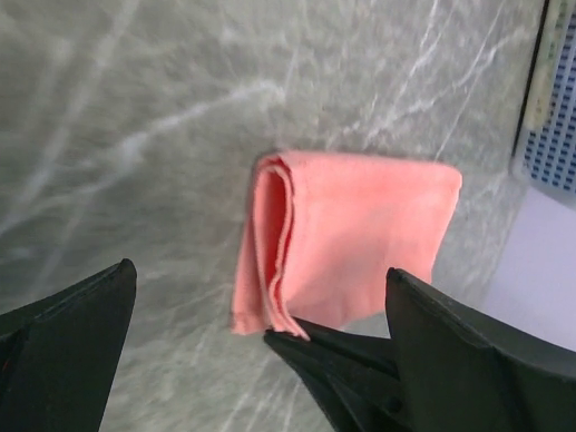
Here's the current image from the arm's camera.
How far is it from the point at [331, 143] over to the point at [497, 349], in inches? I get 8 in.
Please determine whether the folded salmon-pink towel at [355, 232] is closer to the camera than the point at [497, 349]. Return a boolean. False
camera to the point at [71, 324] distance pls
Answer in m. 0.10 m or so.
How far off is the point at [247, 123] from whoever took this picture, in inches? Roughly 9 in.
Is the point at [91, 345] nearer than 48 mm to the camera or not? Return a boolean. False
